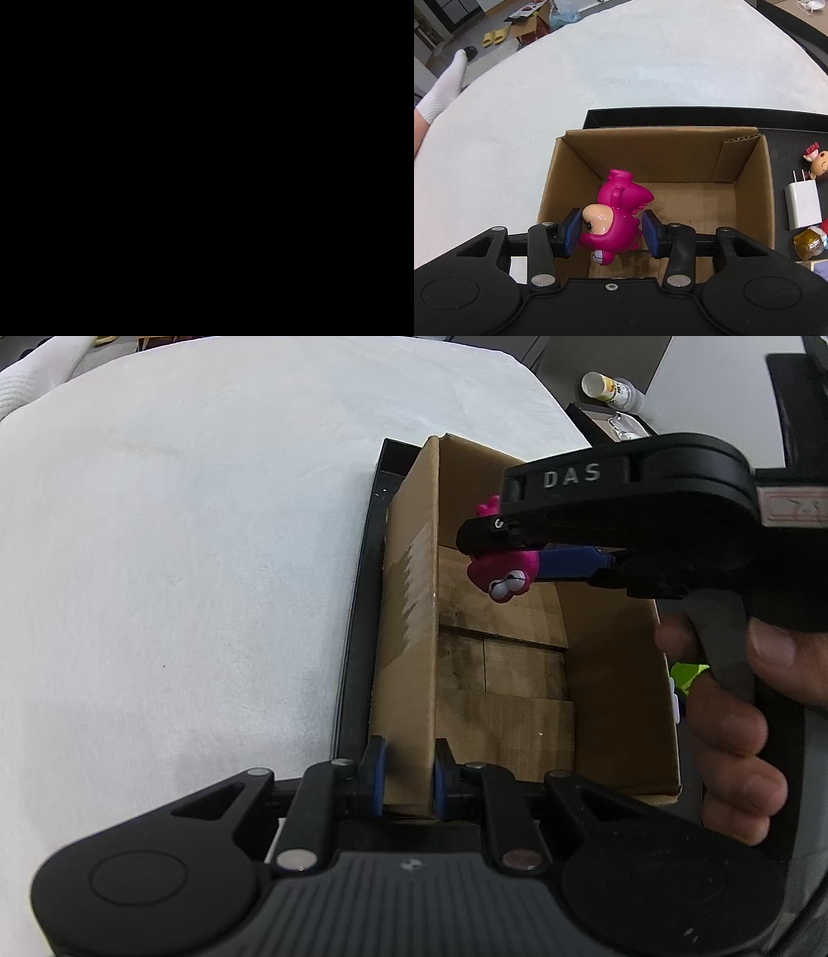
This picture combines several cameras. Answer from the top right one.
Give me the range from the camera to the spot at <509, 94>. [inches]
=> Somewhere near 15.3 in.
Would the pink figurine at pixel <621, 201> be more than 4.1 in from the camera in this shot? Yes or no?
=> Yes.
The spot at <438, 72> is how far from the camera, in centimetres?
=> It's about 166.7 cm away.
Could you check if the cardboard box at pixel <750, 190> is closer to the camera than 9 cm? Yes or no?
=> No.
